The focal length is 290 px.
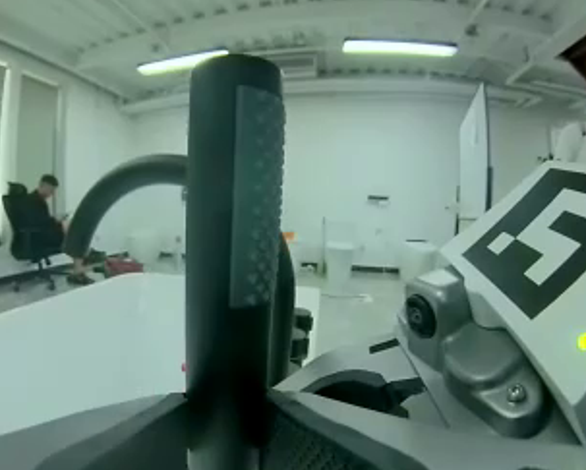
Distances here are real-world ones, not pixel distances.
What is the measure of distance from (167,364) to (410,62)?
4.880 m

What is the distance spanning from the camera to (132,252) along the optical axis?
4.347 metres

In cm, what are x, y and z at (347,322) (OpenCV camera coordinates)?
(53.3, 82.4, 277.9)

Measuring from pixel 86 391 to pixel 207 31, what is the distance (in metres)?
3.661

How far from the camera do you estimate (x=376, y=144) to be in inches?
178.66

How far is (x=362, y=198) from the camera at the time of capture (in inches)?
183.07

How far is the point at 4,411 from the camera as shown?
44.5 cm

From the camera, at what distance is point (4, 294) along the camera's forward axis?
213.2 cm

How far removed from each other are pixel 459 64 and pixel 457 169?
155.3 centimetres

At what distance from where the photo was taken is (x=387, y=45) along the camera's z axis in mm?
3036

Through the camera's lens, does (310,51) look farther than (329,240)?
No

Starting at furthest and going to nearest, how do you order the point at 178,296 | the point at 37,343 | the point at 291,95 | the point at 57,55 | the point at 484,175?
the point at 291,95 → the point at 57,55 → the point at 484,175 → the point at 178,296 → the point at 37,343

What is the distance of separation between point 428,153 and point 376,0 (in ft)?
7.959

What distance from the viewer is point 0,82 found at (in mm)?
2296

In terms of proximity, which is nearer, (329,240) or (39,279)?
(39,279)

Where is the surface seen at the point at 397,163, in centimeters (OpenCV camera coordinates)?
(163.6, -110.1, 454.8)

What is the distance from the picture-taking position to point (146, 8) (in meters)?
2.574

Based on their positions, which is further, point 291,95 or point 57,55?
point 291,95

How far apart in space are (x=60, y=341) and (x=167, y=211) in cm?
449.0

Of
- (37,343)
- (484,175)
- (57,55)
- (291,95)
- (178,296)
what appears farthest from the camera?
(291,95)

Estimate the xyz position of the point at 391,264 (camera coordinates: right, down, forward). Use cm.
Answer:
(158.8, 45.3, 473.6)

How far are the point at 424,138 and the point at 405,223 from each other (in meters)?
1.352

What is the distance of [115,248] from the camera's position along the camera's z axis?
14.634 feet
